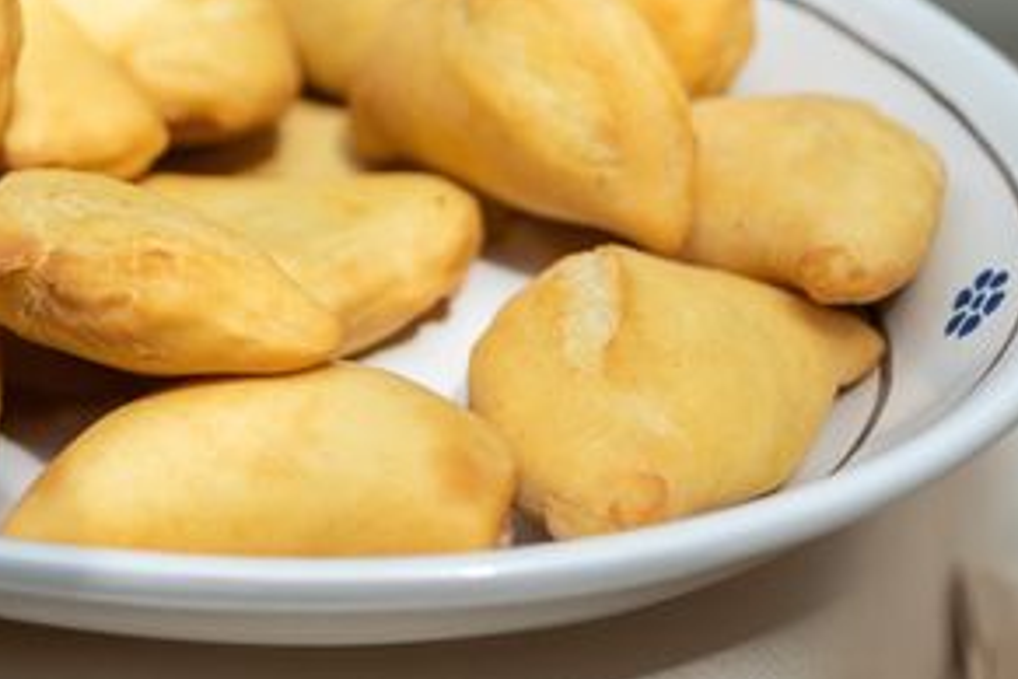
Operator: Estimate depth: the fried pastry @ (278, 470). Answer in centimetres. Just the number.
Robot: 56.2
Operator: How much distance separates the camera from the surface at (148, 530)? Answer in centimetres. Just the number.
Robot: 55.5
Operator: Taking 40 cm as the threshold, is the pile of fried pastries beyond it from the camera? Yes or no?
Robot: Yes.
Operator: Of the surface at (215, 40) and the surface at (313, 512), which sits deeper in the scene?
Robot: surface at (215, 40)
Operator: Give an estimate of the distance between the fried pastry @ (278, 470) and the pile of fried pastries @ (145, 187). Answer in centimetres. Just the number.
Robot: 8.9
